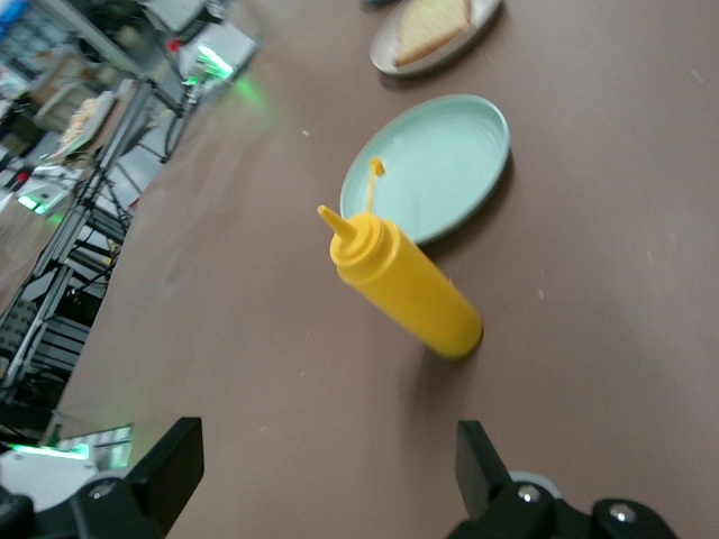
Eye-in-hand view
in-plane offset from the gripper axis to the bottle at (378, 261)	0.021 m right, 0.055 m up
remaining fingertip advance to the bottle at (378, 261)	0.098 m
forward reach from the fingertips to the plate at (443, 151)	0.335 m
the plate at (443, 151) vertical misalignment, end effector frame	0.155 m up
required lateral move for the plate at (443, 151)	right
